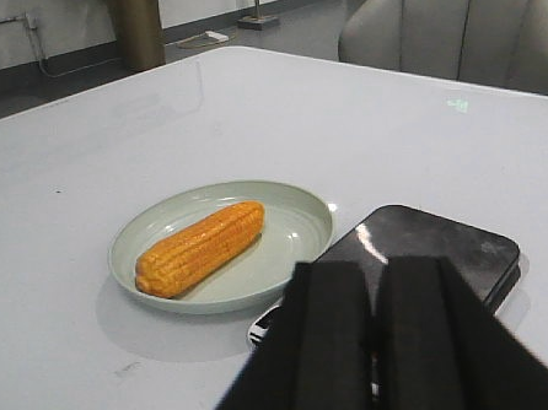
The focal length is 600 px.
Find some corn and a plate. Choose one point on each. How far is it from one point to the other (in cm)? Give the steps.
Corn: at (181, 259), depth ≈ 48.8 cm
Plate: at (297, 221), depth ≈ 59.1 cm
Difference in the image plane ≈ 8.5 cm
Depth difference = 59.1 - 48.8 = 10.3 cm
Straight-line distance = sqrt(difference in the image plane^2 + depth difference^2) = sqrt(8.5^2 + 10.3^2) = 13.4 cm
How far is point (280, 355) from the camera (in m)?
0.092
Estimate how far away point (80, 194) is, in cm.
68.2
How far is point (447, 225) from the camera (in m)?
0.523
